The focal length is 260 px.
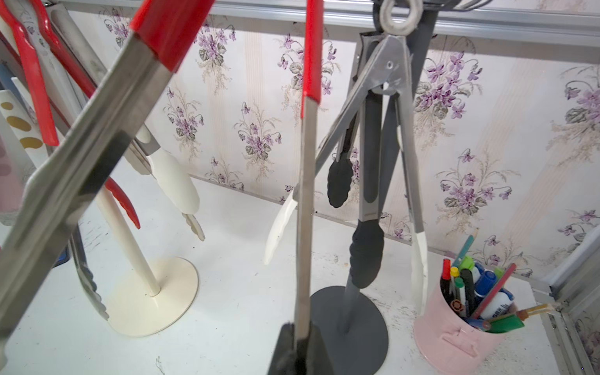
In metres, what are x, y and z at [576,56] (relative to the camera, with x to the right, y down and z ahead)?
(0.386, -0.171, 0.370)

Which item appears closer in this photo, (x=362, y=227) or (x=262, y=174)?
(x=362, y=227)

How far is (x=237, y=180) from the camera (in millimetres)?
706

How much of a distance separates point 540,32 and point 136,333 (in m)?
0.690

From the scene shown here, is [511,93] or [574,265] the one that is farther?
[574,265]

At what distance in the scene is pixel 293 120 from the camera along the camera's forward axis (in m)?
0.569

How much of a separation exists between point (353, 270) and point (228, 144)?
0.488 meters

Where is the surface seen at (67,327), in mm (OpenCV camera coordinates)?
(-356, 199, 398)

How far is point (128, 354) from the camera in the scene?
1.225ft

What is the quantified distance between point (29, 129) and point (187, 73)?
1.318ft

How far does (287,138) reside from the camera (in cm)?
59.5

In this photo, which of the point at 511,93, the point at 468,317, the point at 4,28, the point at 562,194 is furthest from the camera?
the point at 562,194

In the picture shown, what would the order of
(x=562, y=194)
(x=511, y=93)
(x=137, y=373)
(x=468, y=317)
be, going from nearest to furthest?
(x=468, y=317)
(x=137, y=373)
(x=511, y=93)
(x=562, y=194)

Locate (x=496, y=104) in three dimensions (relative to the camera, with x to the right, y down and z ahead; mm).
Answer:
(321, -127, 433)

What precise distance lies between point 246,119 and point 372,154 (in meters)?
0.447

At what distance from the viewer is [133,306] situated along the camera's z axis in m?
0.425

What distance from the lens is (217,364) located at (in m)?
0.369

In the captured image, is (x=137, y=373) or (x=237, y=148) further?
(x=237, y=148)

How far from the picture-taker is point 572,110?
1.304 ft

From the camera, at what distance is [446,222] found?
1.838ft

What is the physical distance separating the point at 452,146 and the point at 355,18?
272 mm

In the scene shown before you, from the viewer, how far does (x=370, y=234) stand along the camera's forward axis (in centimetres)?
24.9

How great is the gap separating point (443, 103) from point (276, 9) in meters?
0.320
